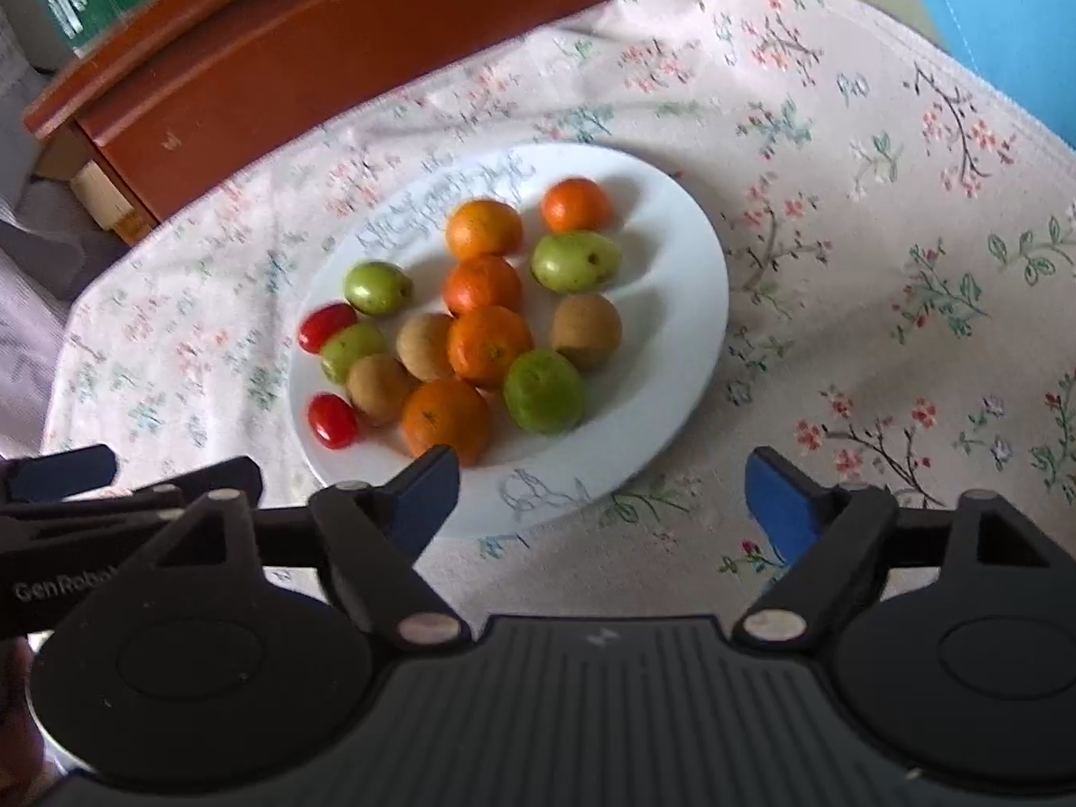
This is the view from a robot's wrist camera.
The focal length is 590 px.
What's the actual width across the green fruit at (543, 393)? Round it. approx. 3 cm
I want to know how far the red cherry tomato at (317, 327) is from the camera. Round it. approx. 24 cm
